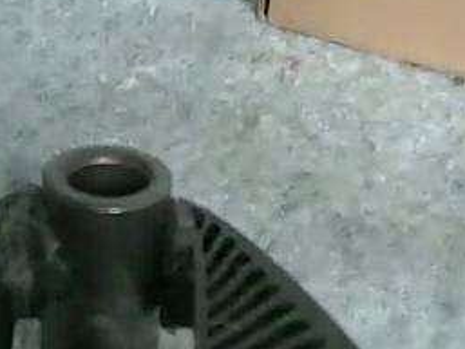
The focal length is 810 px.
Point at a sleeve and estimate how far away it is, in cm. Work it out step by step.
Position in the image: (102, 266)
Endpoints: (48, 275), (166, 277)
Size in the image = sqrt((166 - 48)^2 + (277 - 275)^2) = 118 px
Real size ≈ 1.6 cm
Depth = focal length * real size / size in the image = 810 * 1.6 / 118 = 11.0 cm
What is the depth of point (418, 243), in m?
0.200
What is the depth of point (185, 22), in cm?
25.2
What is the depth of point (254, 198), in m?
0.210
